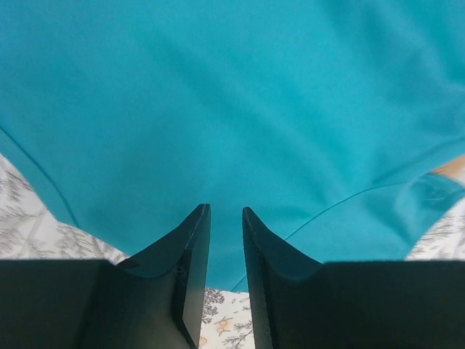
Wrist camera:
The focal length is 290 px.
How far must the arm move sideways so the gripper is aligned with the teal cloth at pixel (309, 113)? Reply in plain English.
54 millimeters right or so.
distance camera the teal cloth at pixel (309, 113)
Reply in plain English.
About 182 millimeters.
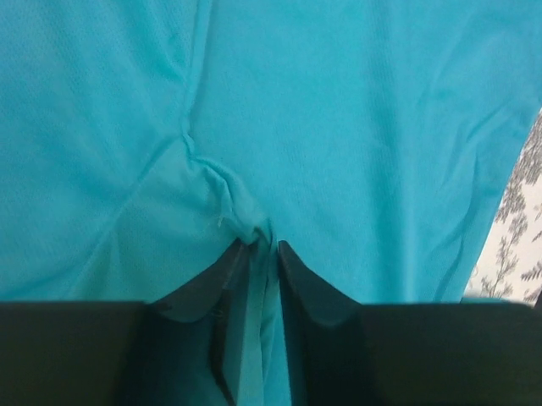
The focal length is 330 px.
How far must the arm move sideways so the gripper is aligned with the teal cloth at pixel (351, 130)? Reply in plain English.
48 millimeters right or so.
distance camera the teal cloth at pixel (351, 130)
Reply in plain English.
About 182 millimeters.
